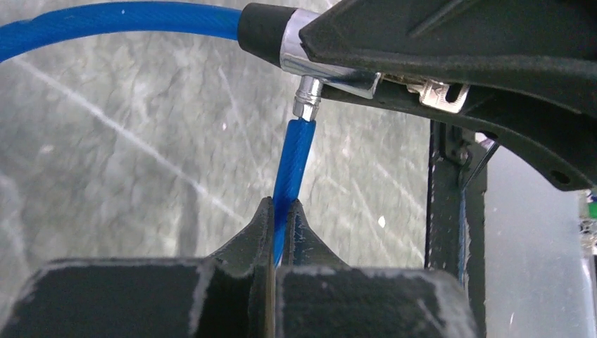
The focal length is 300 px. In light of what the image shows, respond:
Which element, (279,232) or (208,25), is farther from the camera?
(208,25)

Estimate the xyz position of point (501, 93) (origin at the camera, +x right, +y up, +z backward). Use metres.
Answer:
(0.082, 0.031, -0.121)

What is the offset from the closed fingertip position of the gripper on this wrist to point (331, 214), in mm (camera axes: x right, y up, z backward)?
(37, -22, -127)

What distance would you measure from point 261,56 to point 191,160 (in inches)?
4.60

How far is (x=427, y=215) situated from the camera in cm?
35.4

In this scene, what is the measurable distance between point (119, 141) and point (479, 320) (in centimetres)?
43.5

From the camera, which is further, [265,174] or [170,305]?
[265,174]

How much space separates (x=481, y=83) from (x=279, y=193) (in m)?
0.090

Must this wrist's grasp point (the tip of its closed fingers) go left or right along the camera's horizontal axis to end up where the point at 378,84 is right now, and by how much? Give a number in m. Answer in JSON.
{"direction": "right", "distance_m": 0.039}

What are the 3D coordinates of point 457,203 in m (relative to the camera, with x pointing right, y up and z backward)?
(0.204, -0.041, -0.386)

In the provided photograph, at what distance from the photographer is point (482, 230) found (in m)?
0.406

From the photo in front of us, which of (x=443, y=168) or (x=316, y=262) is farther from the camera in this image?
(x=443, y=168)

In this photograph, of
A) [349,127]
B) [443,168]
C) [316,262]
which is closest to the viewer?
[316,262]

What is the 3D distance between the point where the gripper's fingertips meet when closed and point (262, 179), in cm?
9.7

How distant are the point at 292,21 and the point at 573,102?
93mm

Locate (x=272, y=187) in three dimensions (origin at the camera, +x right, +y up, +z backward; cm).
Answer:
(-2.1, -1.4, -24.7)

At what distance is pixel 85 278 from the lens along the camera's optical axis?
3.3 centimetres

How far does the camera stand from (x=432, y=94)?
12.1cm

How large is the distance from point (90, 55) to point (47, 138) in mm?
58

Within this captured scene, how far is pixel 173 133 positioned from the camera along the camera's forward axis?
0.692 feet

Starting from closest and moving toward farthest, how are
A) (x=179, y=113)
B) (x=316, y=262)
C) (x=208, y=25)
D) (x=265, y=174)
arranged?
1. (x=316, y=262)
2. (x=208, y=25)
3. (x=179, y=113)
4. (x=265, y=174)

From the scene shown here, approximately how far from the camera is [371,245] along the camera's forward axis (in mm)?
297

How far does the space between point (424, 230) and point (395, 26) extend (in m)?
0.295

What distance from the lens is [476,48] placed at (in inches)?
3.63

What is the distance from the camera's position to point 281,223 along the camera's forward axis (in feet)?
0.358

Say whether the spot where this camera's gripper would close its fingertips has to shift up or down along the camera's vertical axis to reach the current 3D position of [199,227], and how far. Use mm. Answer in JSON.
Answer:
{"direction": "down", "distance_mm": 22}

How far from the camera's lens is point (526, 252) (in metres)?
0.473
